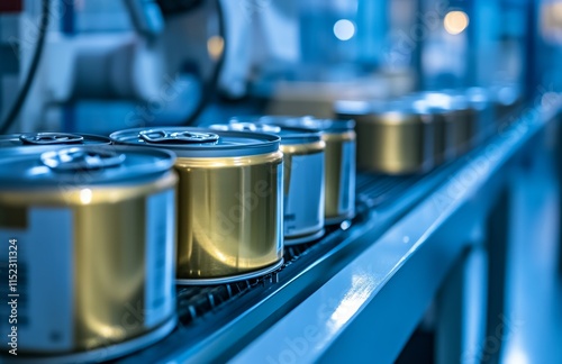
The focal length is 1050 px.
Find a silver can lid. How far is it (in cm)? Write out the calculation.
Location: (199, 140)
Endpoints: (109, 136), (278, 145)
Apparent size = √((278 - 109)² + (145 - 136)²) = 169 px
Actual size ≈ 8.2 cm
Distance = focal length · actual size / apparent size = 1050 · 8.2 / 169 = 50.9 cm
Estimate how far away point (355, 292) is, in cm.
53.9
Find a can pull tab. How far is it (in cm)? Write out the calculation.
Location: (81, 160)
Endpoints: (41, 160), (124, 158)
Apparent size = √((124 - 41)² + (160 - 158)²) = 83 px
Actual size ≈ 3.5 cm
Distance = focal length · actual size / apparent size = 1050 · 3.5 / 83 = 44.3 cm
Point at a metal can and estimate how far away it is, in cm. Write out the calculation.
Location: (223, 201)
Endpoints: (196, 129), (250, 275)
Apparent size = √((250 - 196)² + (275 - 129)²) = 156 px
Actual size ≈ 7.3 cm
Distance = focal length · actual size / apparent size = 1050 · 7.3 / 156 = 49.1 cm
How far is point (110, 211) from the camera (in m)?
0.41
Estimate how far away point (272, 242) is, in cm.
52.1
